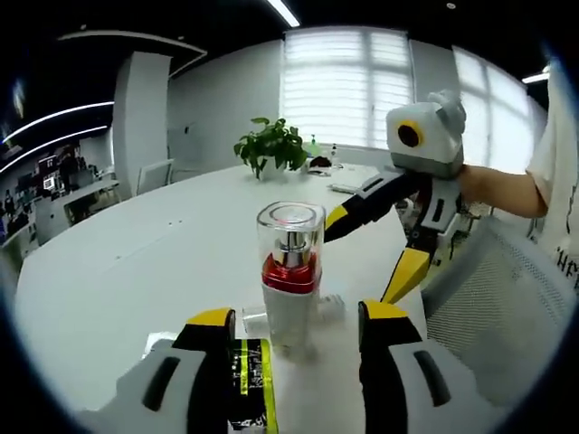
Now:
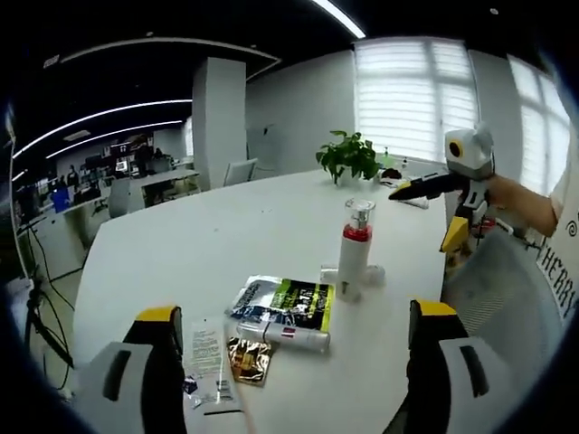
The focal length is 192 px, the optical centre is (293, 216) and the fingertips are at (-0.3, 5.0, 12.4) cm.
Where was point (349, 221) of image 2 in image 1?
[272, 250]
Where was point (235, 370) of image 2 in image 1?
out of view
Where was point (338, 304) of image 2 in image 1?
[282, 368]
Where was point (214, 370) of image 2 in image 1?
out of view
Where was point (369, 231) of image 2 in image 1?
[314, 271]
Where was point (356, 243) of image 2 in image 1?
[292, 296]
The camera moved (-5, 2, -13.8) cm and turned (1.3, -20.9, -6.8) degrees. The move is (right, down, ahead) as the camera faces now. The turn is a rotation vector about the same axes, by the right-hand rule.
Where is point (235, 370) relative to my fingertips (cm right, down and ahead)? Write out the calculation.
In image 1: out of view, so can't triangulate
Depth ≈ 17.0 cm
Right of the camera ≈ -7.1 cm
Down from the camera ≈ 18.9 cm
Offset = (right, down, depth) − fingertips = (-7.1, 18.9, 17.0) − (-0.3, 5.0, 12.4) = (-6.8, 13.9, 4.6) cm
Would the fingertips close on that exact spot? no
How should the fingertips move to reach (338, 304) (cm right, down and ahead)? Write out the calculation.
In image 1: (282, 368)
Lens distortion: too large to triangulate
Depth ≈ 28.6 cm
Right of the camera ≈ 7.4 cm
Down from the camera ≈ 14.5 cm
Offset = (right, down, depth) − fingertips = (7.4, 14.5, 28.6) − (-0.3, 5.0, 12.4) = (7.7, 9.5, 16.2) cm
Would the fingertips close on that exact spot? no
